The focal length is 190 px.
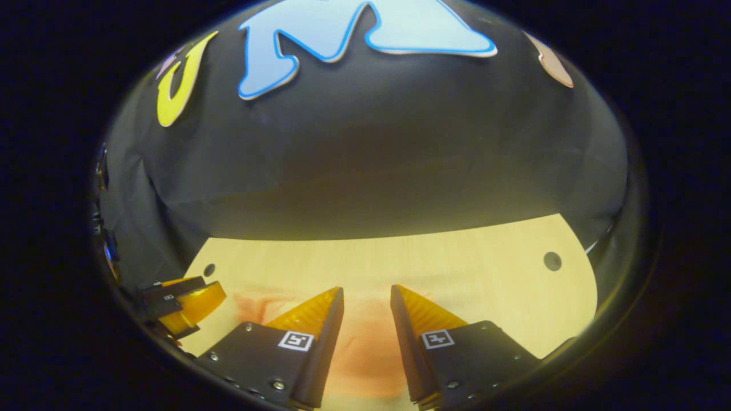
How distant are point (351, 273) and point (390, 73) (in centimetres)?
37.7

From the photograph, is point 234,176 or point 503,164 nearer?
point 503,164

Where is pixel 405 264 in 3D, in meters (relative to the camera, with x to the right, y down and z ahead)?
(0.077, 0.121, 0.343)

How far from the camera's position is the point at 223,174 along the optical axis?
0.274 metres

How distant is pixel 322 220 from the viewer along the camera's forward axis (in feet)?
1.219

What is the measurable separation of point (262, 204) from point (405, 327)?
0.363 metres

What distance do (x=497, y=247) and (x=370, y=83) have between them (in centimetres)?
41.3

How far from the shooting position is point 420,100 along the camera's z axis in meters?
0.178

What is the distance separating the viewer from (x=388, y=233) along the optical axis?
0.398 m

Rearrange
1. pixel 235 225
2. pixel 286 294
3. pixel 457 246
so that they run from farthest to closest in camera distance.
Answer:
pixel 235 225 → pixel 457 246 → pixel 286 294

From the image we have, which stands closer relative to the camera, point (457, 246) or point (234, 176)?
point (234, 176)

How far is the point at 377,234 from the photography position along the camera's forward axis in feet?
1.325

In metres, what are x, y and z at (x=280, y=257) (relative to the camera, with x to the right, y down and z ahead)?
(-0.215, 0.133, 0.406)

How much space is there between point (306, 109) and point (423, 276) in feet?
1.179

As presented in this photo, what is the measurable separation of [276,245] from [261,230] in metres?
0.063

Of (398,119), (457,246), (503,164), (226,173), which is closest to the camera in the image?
(398,119)

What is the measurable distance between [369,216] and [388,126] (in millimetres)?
197

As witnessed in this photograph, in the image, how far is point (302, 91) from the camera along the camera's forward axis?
0.170 metres

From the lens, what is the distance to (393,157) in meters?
0.251

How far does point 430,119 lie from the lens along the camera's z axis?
0.651 feet

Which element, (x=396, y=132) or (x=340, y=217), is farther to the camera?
(x=340, y=217)

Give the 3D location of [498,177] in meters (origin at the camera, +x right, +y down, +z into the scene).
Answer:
(0.233, -0.066, 0.257)

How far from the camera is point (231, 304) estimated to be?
27.4cm
